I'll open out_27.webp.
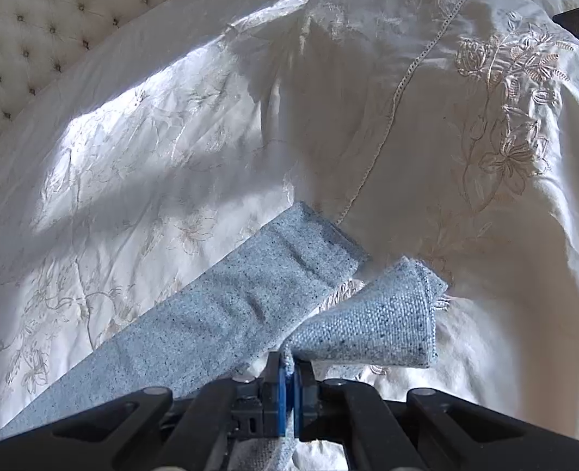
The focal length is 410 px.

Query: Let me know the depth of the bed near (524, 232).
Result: 28.2 centimeters
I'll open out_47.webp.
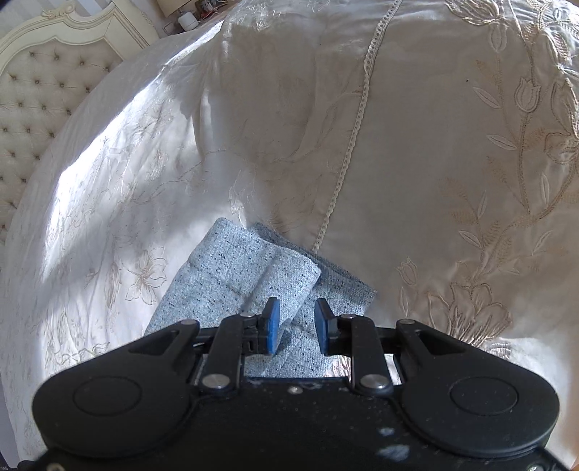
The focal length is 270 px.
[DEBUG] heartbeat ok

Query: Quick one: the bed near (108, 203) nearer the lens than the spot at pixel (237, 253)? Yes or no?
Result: no
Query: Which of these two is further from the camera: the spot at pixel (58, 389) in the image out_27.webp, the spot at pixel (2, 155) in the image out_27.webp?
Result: the spot at pixel (2, 155) in the image out_27.webp
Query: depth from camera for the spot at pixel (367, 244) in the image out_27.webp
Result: 41.5 centimeters
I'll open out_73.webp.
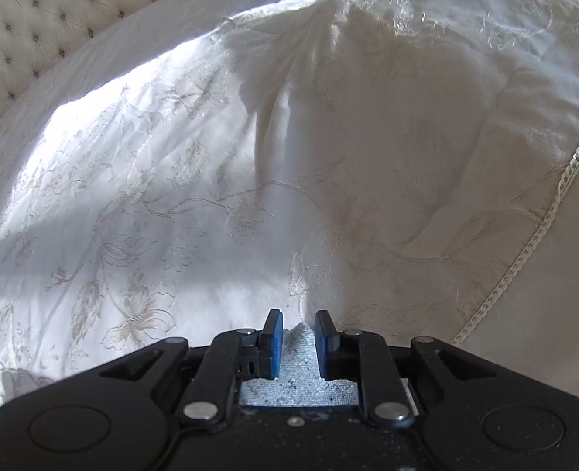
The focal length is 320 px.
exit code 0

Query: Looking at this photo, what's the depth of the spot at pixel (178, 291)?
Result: 26.3 centimeters
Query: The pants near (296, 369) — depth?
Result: 20.0 centimeters
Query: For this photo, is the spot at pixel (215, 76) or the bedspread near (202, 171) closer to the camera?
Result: the bedspread near (202, 171)
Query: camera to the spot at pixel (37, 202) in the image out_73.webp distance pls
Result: 46.6 centimeters
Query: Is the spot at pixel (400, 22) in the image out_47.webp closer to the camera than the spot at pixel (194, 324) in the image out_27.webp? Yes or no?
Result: yes
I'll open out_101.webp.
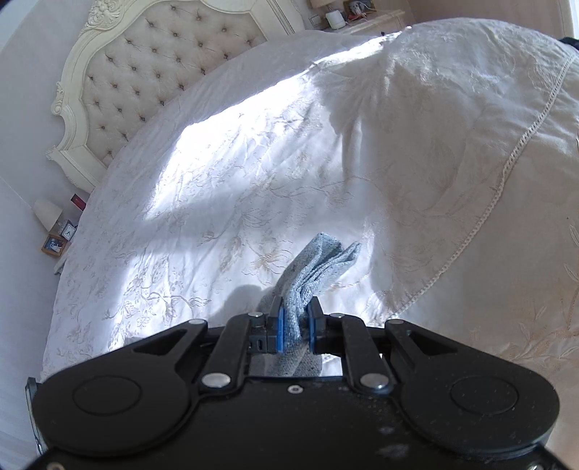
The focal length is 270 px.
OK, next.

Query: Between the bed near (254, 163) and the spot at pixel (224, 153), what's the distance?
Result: 18.7 centimeters
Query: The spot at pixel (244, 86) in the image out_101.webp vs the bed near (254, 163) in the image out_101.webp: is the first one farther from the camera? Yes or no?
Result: yes
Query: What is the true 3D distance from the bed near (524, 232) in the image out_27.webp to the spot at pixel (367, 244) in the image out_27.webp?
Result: 17.0 centimeters
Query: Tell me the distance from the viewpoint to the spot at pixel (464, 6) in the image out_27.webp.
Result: 36.6 centimeters
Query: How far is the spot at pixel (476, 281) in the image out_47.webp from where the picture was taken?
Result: 14.4 centimeters
